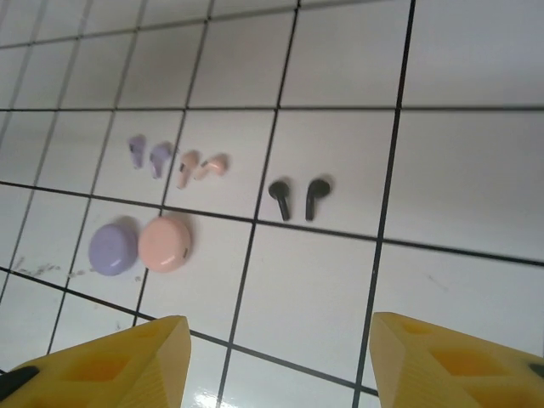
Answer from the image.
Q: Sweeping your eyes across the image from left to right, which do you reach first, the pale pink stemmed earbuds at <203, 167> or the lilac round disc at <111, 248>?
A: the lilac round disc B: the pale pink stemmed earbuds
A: A
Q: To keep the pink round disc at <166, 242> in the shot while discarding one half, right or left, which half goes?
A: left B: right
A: B
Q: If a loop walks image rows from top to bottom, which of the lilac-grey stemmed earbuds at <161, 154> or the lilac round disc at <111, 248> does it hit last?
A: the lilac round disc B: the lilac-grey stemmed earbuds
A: A
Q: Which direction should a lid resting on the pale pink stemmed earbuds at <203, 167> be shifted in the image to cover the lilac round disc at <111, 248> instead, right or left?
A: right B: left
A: B
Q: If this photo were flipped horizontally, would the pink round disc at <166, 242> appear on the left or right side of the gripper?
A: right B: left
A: A
